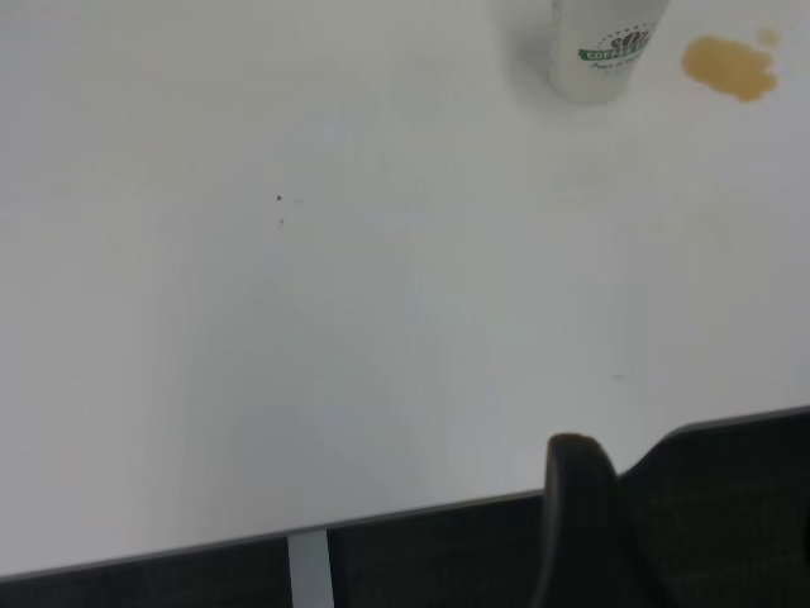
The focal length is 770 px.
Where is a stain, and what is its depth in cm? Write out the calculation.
Pixel: (729, 66)
Endpoints: (688, 49), (774, 85)
Apparent size = sqrt((774 - 688)^2 + (85 - 49)^2) = 93 px
True size: about 7.1 cm
Depth = focal length * true size / apparent size = 770 * 7.1 / 93 = 58.8 cm
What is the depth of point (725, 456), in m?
1.43
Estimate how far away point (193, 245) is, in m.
0.55
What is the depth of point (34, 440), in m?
0.49
